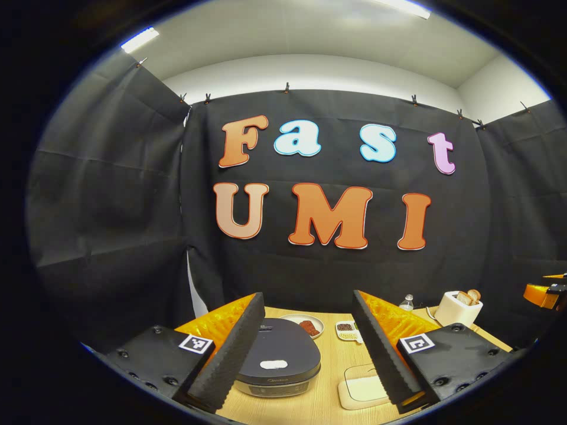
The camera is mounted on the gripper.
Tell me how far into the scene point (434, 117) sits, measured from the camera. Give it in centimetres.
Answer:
Maybe 70.7 cm.
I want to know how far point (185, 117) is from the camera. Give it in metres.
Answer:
Point (185, 117) sits about 1.007 m away.
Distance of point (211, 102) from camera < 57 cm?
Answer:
No.
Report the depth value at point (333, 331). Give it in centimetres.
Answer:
Depth: 61.8 cm.
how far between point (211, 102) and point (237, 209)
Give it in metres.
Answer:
About 0.872 m apart.
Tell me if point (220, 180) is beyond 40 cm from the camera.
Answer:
Yes.
